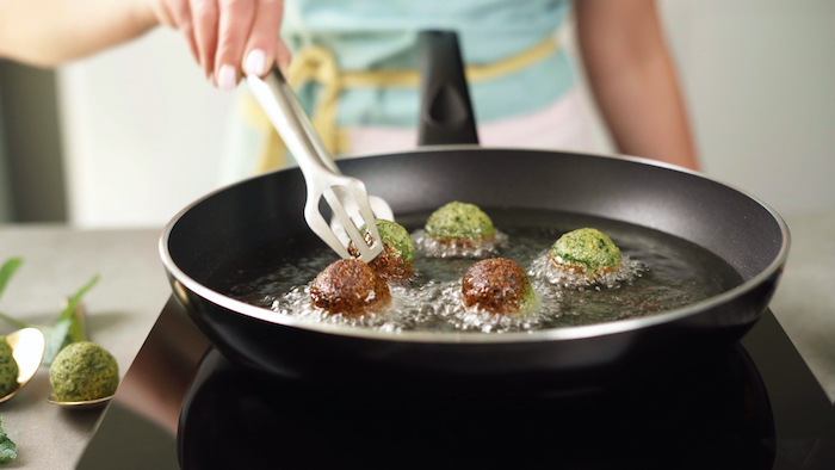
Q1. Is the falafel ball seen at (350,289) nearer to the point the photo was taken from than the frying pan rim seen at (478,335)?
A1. No.

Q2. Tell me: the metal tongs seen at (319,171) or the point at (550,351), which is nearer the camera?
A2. The point at (550,351).

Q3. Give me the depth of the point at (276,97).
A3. 57.8 cm.

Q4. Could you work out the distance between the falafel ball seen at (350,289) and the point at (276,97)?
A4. 11.9 cm.

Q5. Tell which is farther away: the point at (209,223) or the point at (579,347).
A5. The point at (209,223).

